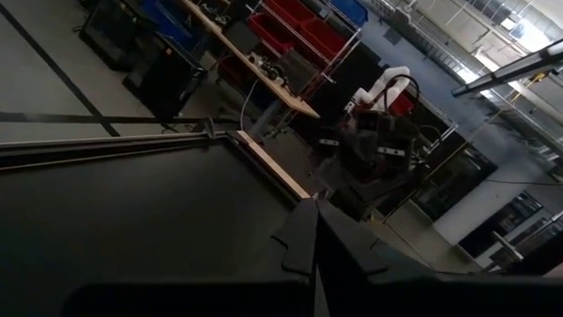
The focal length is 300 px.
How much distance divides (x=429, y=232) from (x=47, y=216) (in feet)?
16.285

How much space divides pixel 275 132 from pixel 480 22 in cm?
290.3

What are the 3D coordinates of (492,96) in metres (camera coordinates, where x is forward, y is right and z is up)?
(4.255, 3.002, 0.888)

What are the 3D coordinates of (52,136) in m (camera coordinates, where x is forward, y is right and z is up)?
(1.610, -1.215, 0.117)

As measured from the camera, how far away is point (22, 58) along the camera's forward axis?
1935 mm

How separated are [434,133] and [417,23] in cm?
156.1

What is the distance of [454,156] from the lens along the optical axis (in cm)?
442.5

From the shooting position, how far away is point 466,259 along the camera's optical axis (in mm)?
4569

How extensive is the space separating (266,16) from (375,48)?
1735 millimetres

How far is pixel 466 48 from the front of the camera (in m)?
3.853

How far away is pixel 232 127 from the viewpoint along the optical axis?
11.090 ft

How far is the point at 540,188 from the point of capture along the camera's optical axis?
4358mm

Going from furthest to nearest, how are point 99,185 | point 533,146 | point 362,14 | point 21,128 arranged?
point 533,146, point 362,14, point 21,128, point 99,185

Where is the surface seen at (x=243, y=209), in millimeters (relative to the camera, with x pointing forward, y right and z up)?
(648, -81, -109)

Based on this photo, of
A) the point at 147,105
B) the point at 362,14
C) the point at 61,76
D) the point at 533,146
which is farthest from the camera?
the point at 533,146

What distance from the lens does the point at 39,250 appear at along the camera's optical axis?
1.043 feet

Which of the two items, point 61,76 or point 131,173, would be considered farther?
point 61,76

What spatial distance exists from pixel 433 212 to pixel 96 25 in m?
4.810

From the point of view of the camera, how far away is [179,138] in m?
0.676

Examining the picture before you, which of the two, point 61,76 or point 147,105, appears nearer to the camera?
point 61,76

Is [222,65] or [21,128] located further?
[222,65]

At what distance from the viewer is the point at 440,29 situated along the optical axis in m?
3.963

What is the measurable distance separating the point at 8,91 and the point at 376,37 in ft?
13.983
